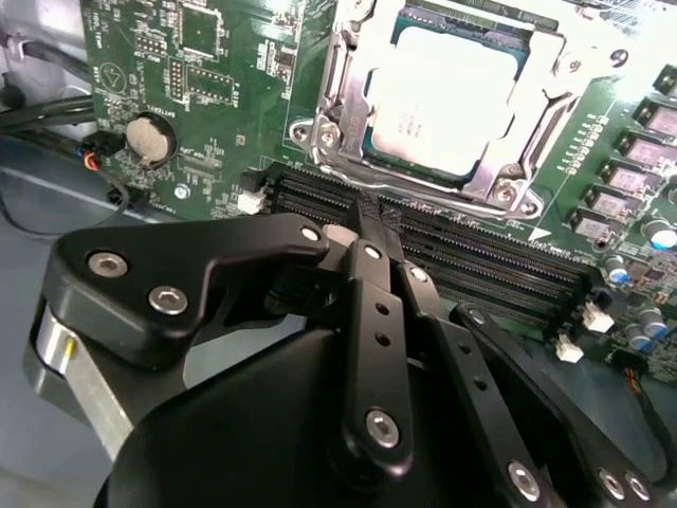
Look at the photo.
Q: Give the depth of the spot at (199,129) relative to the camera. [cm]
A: 17.9 cm.
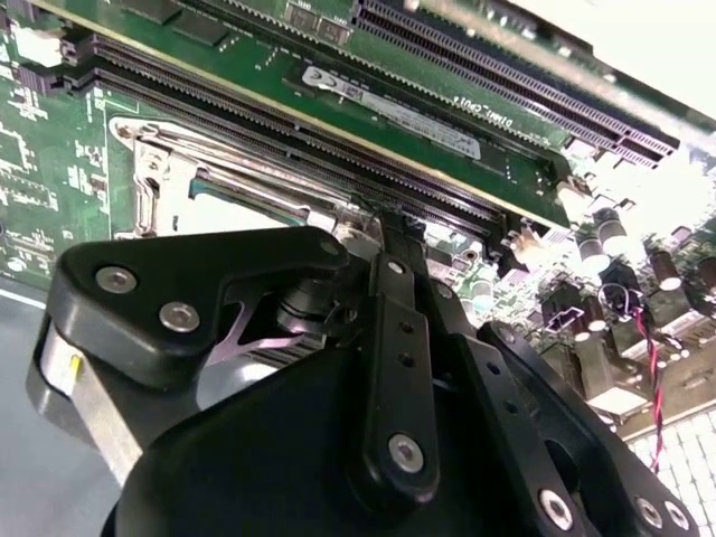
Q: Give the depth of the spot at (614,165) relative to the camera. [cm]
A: 12.8 cm.
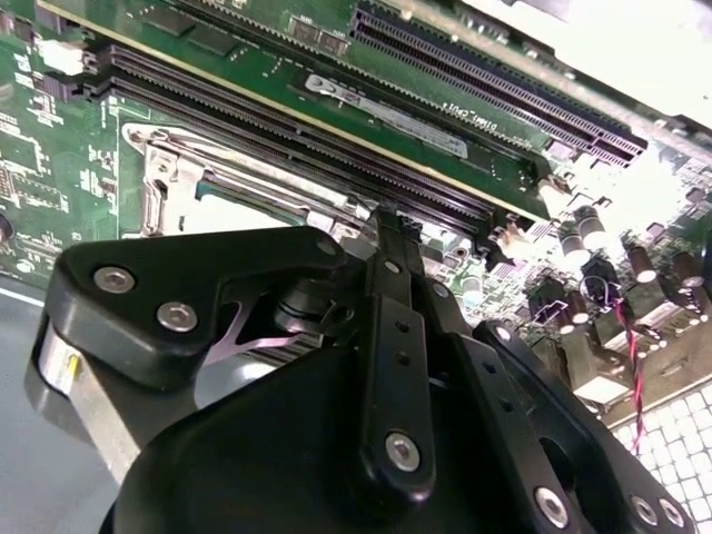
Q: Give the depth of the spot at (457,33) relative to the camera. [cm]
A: 11.4 cm.
